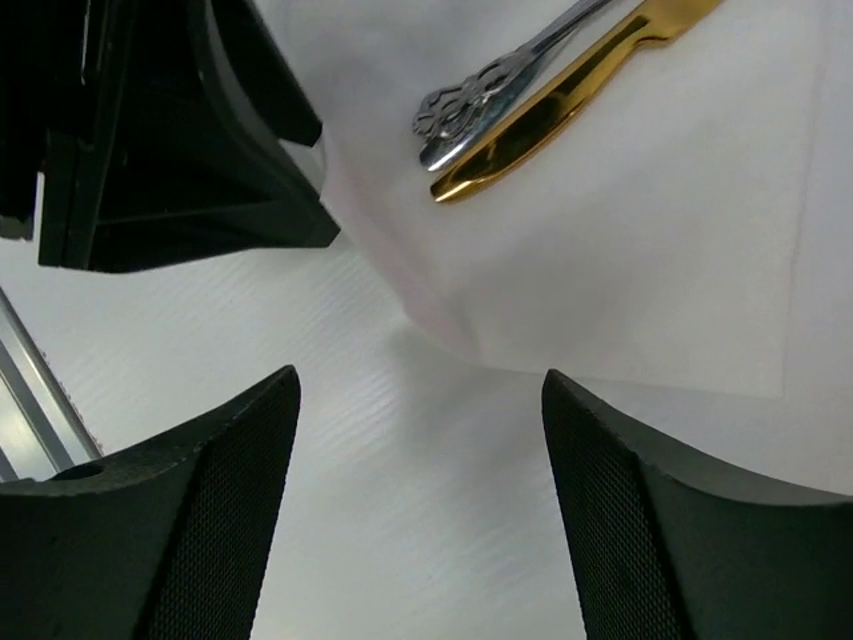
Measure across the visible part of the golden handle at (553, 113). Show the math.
Physical span: about 1.7 cm
Edge pixels: (537, 94), (564, 126)
Apparent span = sqrt((564 - 537)^2 + (126 - 94)^2) = 42 px
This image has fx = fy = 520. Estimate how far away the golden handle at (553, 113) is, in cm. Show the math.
Distance from the camera = focal length * physical span / apparent span = 520 * 1.7 / 42 = 21.0 cm
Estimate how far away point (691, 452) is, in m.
0.091
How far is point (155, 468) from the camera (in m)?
0.078
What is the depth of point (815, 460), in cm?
18.7
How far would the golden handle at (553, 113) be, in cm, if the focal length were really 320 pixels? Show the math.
Distance from the camera = focal length * physical span / apparent span = 320 * 1.7 / 42 = 13.0 cm
